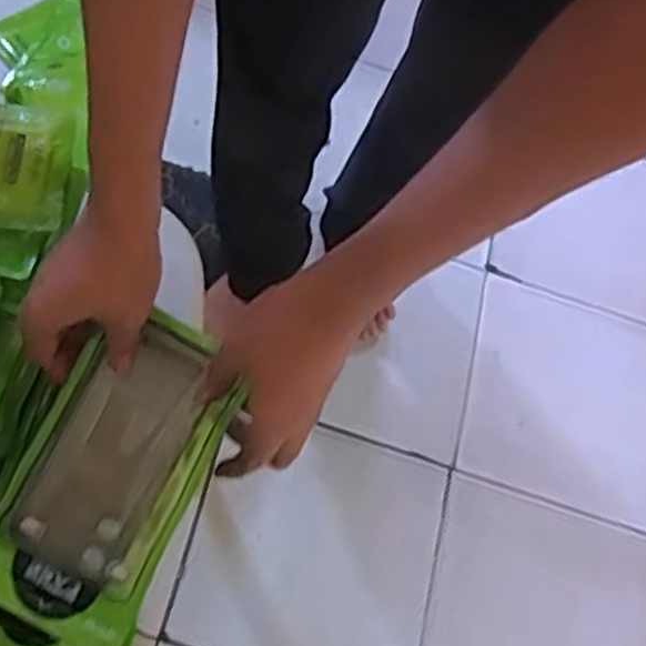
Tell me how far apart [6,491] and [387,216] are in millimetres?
314

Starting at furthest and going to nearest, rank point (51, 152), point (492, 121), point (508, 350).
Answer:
point (508, 350) → point (51, 152) → point (492, 121)

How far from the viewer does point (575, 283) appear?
131.9cm

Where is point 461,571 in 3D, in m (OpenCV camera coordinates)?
(0.166, 0.302, 1.162)

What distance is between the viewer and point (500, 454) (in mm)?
1225

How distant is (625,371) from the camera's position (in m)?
1.30

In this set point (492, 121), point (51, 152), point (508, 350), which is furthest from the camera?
point (508, 350)

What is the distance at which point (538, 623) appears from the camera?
1157 millimetres

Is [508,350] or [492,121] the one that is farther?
[508,350]

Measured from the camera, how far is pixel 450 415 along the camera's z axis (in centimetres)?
123.2

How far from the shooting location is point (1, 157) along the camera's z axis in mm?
614

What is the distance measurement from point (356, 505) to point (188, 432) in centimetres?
64.6

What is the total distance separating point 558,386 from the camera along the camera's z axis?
127.1 centimetres

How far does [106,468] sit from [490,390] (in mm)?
779

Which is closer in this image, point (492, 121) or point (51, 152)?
point (492, 121)

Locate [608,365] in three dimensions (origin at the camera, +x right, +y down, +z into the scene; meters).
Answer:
(0.391, 0.053, 1.292)

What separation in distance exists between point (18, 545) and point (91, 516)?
0.05 meters

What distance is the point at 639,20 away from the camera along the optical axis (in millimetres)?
351

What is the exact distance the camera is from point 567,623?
116.6 cm

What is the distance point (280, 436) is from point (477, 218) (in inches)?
7.24

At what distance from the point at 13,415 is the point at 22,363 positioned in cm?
3.6

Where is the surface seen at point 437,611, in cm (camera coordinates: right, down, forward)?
(13.4, 34.4, 113.7)
